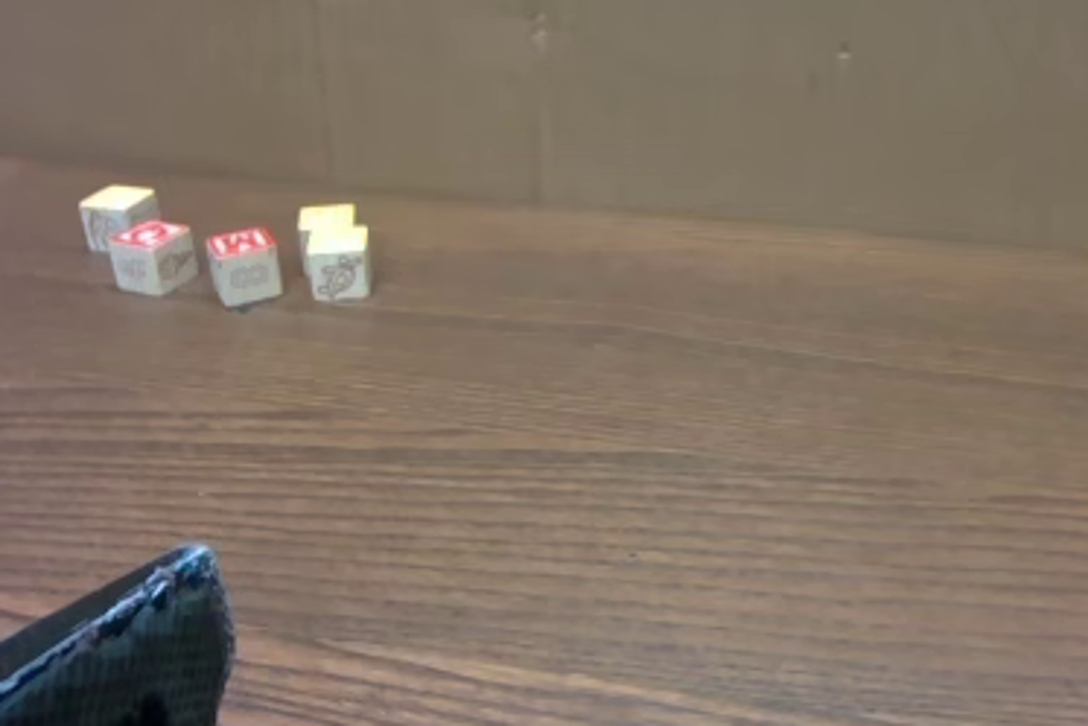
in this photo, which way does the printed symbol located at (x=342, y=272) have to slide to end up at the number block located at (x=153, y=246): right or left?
left

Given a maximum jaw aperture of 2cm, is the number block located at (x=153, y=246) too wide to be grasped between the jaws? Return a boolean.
True

